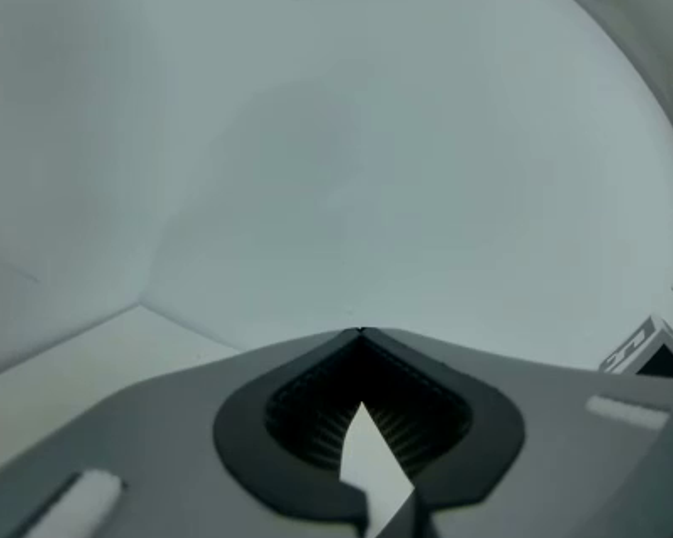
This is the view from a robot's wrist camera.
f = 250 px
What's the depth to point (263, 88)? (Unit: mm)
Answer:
~447 millimeters
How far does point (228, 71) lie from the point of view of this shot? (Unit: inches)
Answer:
~17 inches
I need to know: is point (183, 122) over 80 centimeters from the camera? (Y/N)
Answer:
N
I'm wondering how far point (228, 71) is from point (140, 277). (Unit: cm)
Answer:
~46 centimeters
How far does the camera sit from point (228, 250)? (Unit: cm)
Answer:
~49 centimeters
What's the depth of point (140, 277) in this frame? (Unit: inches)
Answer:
~18 inches
